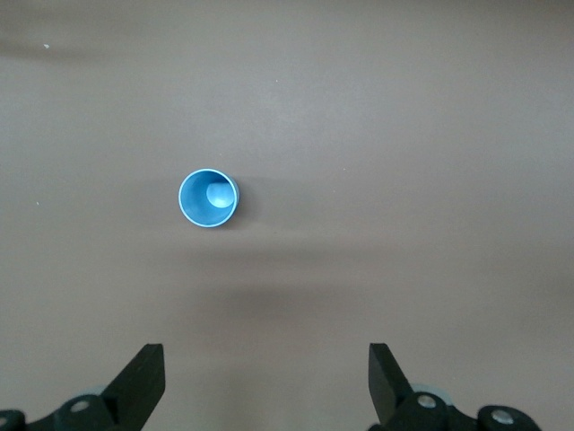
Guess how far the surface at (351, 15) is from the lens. That's 0.528 m.
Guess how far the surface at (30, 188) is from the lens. That's 0.562 m.
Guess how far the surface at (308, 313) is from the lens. That's 0.611 m.
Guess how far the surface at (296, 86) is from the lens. That's 0.545 m.
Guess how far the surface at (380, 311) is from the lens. That's 0.614 m.
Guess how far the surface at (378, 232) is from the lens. That's 0.589 m.
